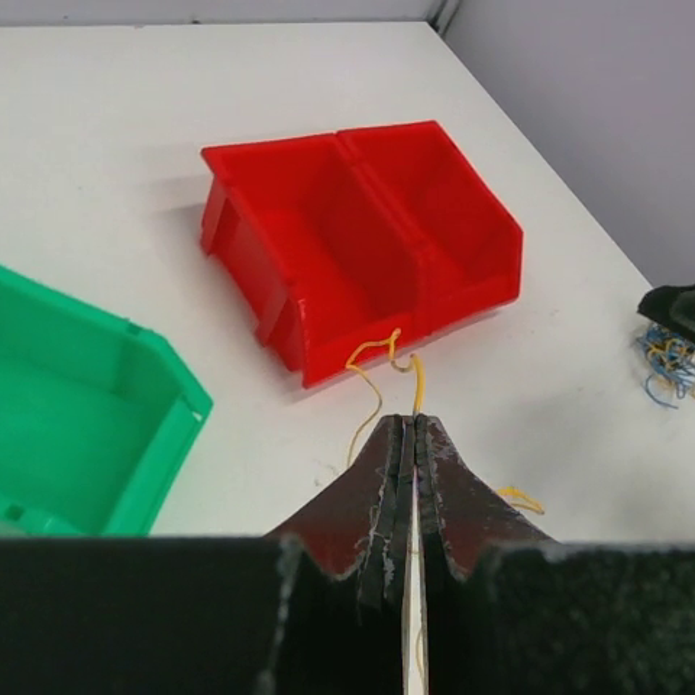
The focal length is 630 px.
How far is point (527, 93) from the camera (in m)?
0.84
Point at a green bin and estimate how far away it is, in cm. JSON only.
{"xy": [6, 409], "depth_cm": 37.0}
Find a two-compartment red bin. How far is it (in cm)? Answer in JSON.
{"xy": [361, 232], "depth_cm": 51.5}
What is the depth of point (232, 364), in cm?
45.6
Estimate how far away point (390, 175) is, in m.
0.60
